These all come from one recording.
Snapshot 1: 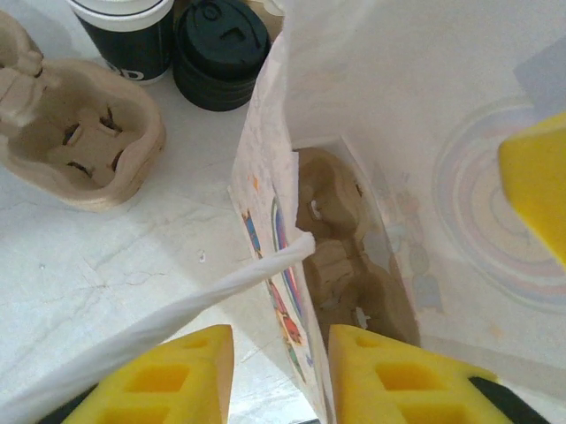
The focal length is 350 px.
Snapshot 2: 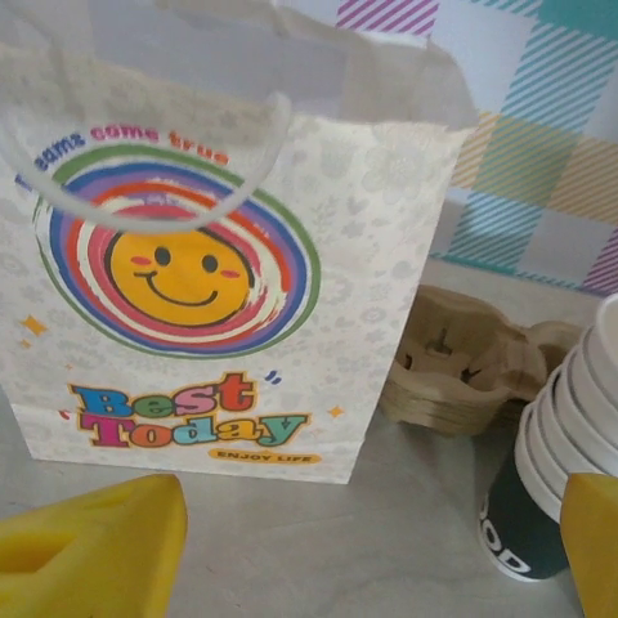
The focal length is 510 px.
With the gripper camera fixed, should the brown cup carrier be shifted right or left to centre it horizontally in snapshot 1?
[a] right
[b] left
[a]

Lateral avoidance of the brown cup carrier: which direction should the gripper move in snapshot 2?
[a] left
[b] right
[a]

